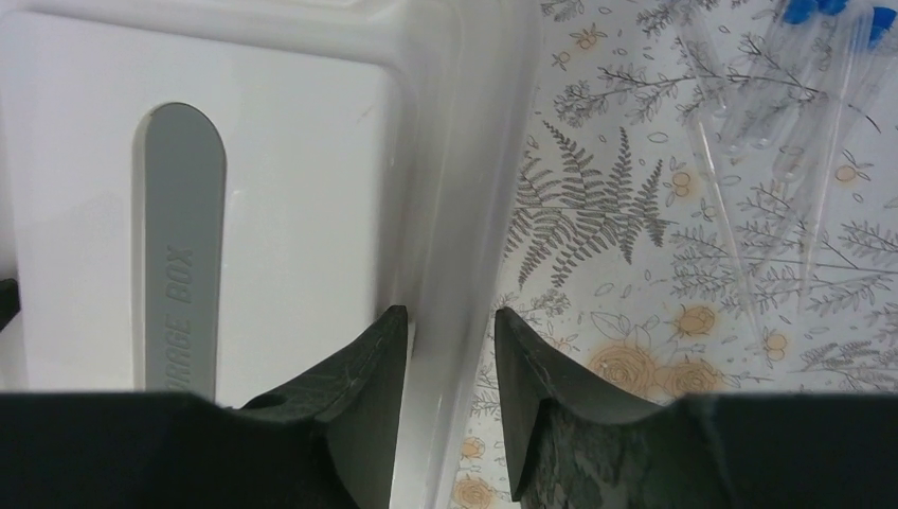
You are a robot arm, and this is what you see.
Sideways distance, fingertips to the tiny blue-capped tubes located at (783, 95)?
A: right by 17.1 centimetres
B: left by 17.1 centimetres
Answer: A
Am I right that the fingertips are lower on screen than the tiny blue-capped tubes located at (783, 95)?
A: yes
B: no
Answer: A
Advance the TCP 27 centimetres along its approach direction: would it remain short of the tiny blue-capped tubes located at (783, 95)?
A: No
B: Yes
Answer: A
